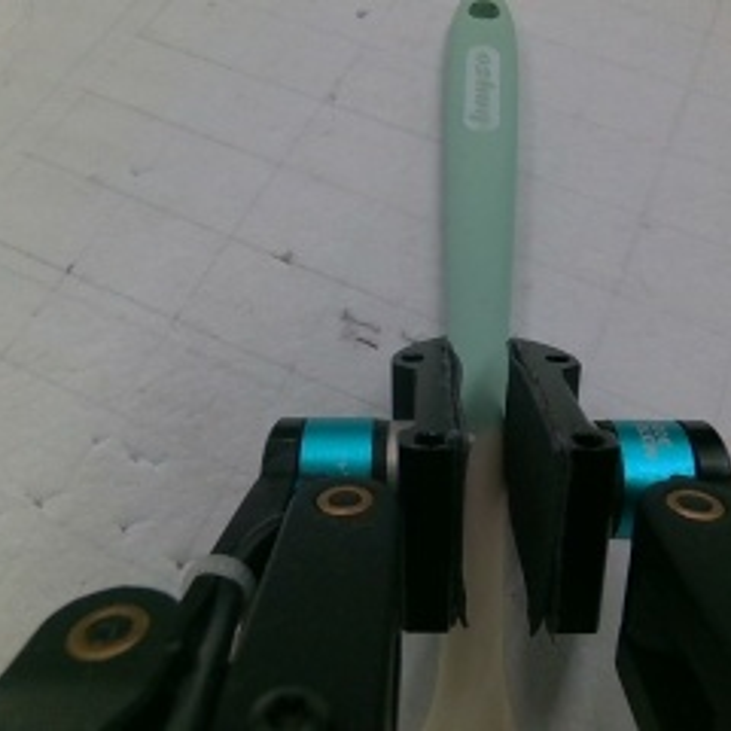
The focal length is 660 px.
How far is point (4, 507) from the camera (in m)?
0.107
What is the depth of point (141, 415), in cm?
11.4
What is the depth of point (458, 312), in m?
0.111
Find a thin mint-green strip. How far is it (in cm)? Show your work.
Pixel: (479, 105)
Edge pixels: (443, 216), (513, 216)
Apparent size = 513 − 443 = 70 px
Physical size ≈ 1.4 cm
Depth = focal length × physical size / apparent size = 660 × 1.4 / 70 = 13.2 cm
